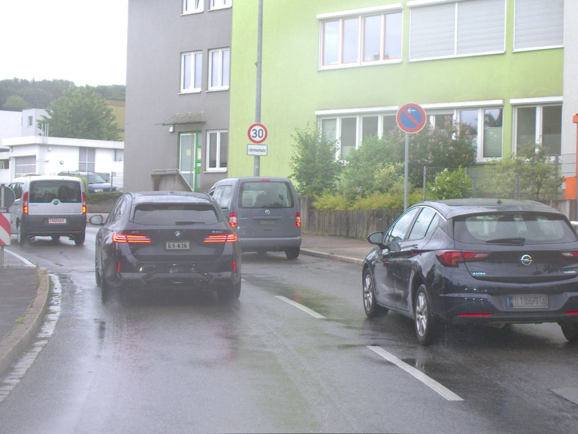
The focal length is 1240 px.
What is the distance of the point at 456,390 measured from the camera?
9575 mm

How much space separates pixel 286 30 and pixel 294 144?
4004mm

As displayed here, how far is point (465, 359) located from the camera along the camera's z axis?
11353 mm

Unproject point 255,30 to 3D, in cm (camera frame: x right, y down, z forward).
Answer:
(-119, -663, 4428)

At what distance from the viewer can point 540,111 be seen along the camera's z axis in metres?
36.1

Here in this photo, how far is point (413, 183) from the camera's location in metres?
33.8

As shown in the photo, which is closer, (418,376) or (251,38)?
(418,376)

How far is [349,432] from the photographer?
7.82m

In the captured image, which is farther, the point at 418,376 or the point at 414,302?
the point at 414,302

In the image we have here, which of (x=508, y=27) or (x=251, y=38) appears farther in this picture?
(x=251, y=38)

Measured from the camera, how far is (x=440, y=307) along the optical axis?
39.2ft

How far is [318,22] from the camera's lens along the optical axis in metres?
42.0

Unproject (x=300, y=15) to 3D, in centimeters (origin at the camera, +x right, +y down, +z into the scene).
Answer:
(39, -689, 4266)

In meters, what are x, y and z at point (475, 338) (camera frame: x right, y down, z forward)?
(1.73, 1.12, 11.44)

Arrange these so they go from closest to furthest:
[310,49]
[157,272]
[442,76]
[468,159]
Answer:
[157,272] → [468,159] → [442,76] → [310,49]

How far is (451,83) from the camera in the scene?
37.7 metres

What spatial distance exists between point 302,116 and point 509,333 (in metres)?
31.6

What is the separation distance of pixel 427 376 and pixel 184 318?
19.8 ft

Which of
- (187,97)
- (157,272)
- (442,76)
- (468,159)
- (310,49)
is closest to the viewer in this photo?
(157,272)

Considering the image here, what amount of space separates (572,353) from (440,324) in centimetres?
133

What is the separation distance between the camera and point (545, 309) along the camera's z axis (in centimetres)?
1138

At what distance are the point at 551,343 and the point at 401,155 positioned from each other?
25576mm

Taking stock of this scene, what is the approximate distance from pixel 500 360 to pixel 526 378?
0.29 meters
